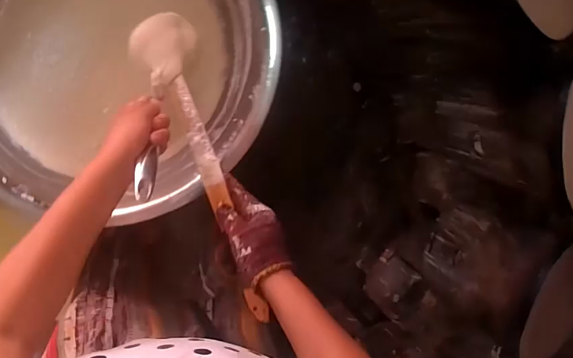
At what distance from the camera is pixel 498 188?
3.693 ft

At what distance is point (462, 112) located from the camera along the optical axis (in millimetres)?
1130

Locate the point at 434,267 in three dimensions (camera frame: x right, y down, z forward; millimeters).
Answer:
(492, 270, 1270)

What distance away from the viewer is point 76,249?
371 mm

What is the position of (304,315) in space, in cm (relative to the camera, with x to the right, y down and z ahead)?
(2.5, 15.6, 46.4)

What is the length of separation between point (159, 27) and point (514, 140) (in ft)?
3.02

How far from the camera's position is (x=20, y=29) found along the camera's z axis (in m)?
0.59

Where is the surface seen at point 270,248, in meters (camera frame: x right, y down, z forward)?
(-0.019, 0.085, 0.504)

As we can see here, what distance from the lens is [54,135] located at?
676 millimetres

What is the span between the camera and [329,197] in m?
1.81

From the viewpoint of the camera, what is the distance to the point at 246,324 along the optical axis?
775mm

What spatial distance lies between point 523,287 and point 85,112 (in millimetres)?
1143

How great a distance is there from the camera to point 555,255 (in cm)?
94.4

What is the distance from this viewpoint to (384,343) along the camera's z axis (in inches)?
47.62
